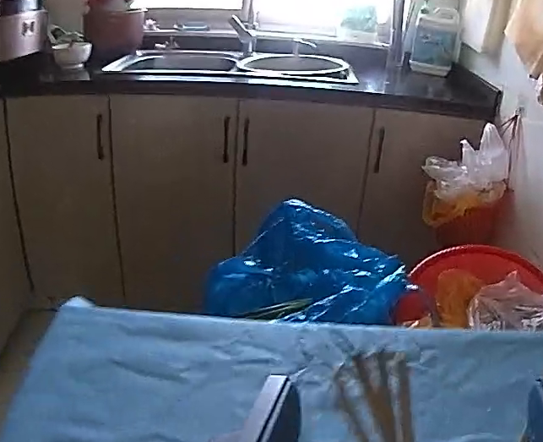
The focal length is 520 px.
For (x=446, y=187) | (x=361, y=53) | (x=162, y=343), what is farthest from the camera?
(x=361, y=53)

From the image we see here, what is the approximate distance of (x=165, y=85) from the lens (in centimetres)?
137.1

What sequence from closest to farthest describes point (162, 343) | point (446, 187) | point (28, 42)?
1. point (162, 343)
2. point (446, 187)
3. point (28, 42)

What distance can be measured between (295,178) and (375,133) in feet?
0.843

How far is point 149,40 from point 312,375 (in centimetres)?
163.3

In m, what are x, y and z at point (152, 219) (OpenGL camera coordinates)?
(-0.360, 0.008, -1.536)

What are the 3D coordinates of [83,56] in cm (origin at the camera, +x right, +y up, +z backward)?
(-62.1, 51.1, -152.1)

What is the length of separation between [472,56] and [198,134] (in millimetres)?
900

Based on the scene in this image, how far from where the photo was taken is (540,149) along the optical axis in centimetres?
107.0

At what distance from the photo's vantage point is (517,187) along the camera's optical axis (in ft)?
3.895

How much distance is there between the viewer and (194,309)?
5.480 ft

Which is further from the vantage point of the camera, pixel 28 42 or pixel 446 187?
pixel 28 42

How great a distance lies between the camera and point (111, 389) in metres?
0.480

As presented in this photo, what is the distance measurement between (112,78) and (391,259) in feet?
3.199

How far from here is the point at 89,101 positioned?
1.393 metres

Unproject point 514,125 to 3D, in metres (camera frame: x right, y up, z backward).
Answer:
(0.608, 0.254, -1.207)

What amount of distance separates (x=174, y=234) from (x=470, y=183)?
0.865m

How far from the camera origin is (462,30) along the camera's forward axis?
62.52 inches

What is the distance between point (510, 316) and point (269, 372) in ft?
1.846

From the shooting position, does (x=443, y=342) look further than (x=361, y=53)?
No

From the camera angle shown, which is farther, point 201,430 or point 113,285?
point 113,285

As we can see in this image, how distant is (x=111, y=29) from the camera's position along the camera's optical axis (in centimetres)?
161.8

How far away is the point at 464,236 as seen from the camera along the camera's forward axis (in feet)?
4.087
